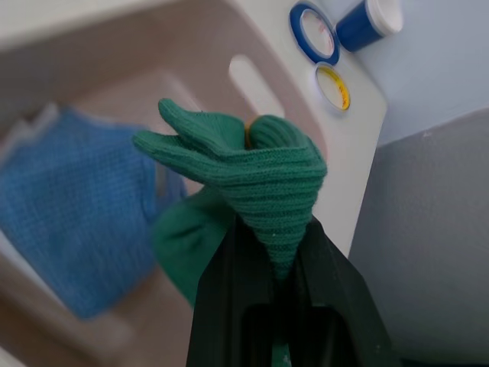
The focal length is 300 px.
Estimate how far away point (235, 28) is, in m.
0.25
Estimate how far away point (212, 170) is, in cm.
6.9
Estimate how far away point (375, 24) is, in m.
0.51
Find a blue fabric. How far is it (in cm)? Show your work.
Location: (80, 204)
Edges: (36, 142), (149, 271)
Apparent size = √((149 − 36)² + (271 − 142)²) = 171 px
Actual size ≈ 9.5 cm
Distance = focal length × actual size / apparent size = 300 × 9.5 / 171 = 16.7 cm
